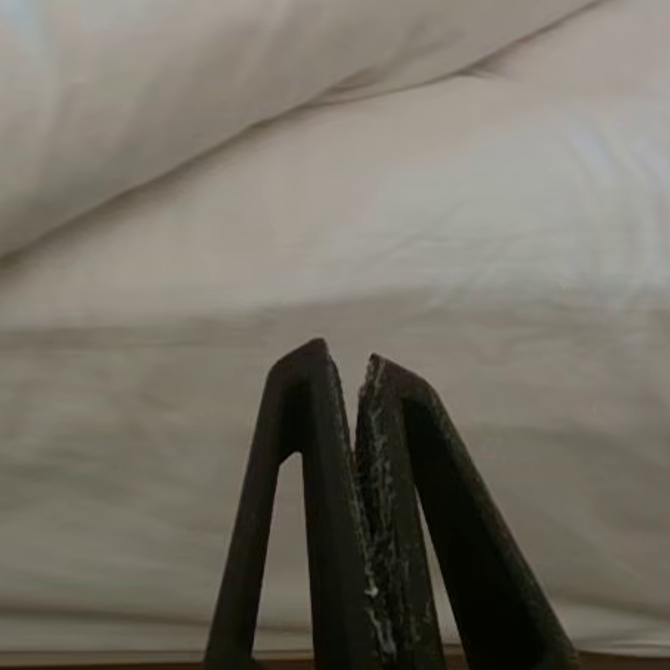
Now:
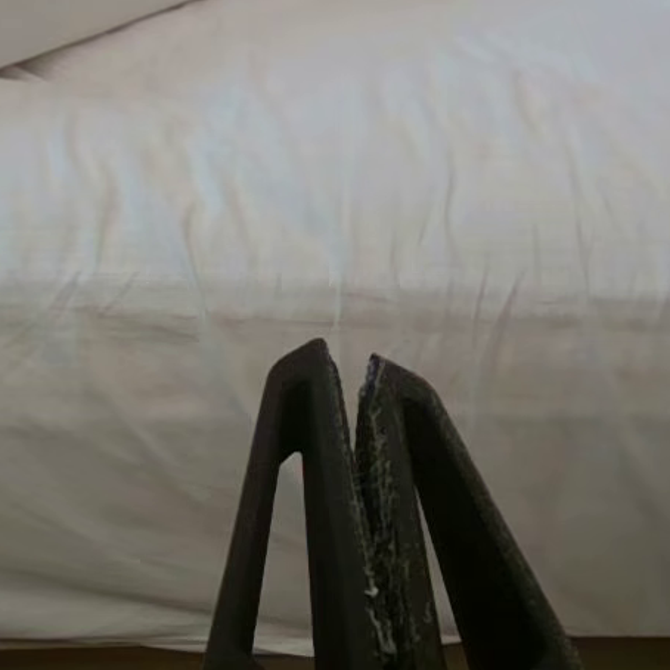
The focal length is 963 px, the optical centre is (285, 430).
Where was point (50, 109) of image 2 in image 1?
[552, 108]
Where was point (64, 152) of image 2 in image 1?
[594, 152]
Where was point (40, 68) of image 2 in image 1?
[498, 68]
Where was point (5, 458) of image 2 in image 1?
[536, 462]
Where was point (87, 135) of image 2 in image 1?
[607, 134]
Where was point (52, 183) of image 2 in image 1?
[598, 183]
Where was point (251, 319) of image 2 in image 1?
out of view
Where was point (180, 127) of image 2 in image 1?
out of view
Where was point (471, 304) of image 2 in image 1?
out of view
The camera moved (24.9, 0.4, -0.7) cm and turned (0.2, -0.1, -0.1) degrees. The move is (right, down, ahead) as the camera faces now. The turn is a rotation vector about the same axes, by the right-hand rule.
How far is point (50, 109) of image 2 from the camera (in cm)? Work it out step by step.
Match in image 1: (552, 108)
Lens distortion: small
With the camera's turn undone = (552, 108) rotated by (-0.2, 0.1, 0.1) degrees = (554, 112)
Shift in x = 554 - 50 = 504 px
Pixels from centre = 554 - 285 = 269 px
Depth = (focal length × move right - pixels from centre × move ahead) / shift = (963 × 24.9 - 269 × (-0.7)) / 504 = (23978.7 - (-188.3)) / 504 = 24167 / 504 = 48.0 cm
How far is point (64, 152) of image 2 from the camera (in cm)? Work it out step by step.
Match in image 1: (594, 152)
Lens distortion: small
With the camera's turn undone = (594, 152) rotated by (-0.2, 0.1, 0.1) degrees = (596, 156)
Shift in x = 596 - 64 = 532 px
Pixels from centre = 596 - 285 = 311 px
Depth = (focal length × move right - pixels from centre × move ahead) / shift = (963 × 24.9 - 311 × (-0.7)) / 532 = (23978.7 - (-217.7)) / 532 = 24196.4 / 532 = 45.5 cm
